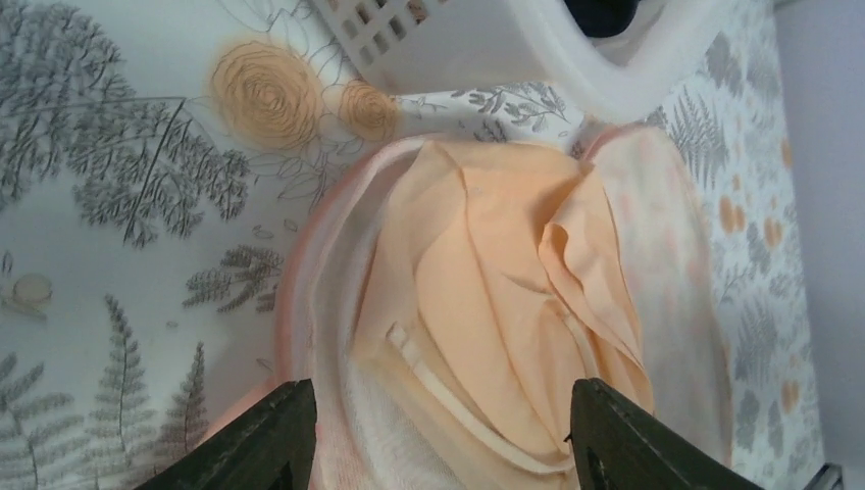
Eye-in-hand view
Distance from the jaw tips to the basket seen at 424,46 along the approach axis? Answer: Along the gripper's pointing direction, the basket seen at 424,46 lies ahead of the fingertips by 3.4 in.
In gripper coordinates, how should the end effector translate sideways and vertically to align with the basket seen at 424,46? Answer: To line the gripper up with the basket seen at 424,46 in its own frame, it should move 0.2 in left and 2.7 in up.
